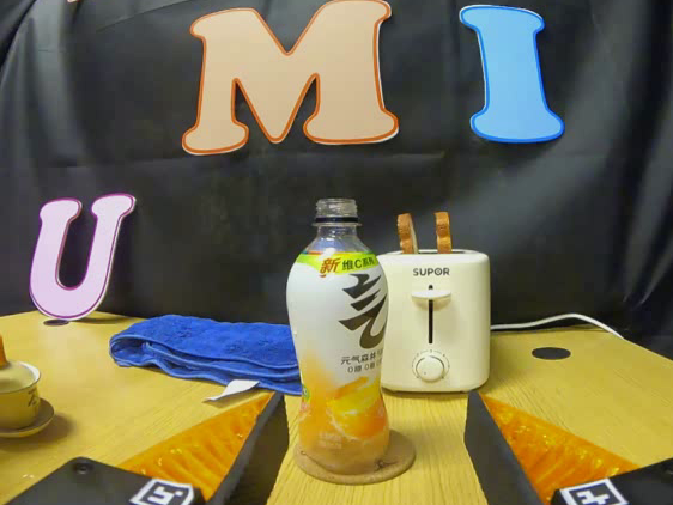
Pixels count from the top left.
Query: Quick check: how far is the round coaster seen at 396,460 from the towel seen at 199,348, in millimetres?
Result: Best guess: 335 millimetres.
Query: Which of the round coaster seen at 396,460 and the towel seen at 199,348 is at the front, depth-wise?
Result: That's the round coaster.
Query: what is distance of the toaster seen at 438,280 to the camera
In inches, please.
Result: About 14.9 inches from the camera.
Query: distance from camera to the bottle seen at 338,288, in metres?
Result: Its depth is about 0.218 metres.
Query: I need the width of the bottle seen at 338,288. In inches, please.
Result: Probably around 2.1 inches.
